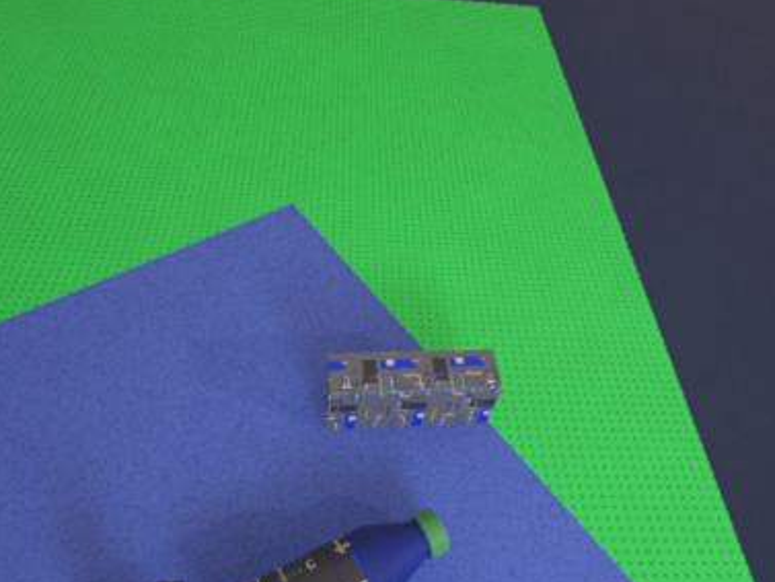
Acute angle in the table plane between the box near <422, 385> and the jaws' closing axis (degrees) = 7 deg
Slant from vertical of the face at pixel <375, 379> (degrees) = 90 deg
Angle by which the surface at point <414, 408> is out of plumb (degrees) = 0 deg
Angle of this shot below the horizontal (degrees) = 50 deg
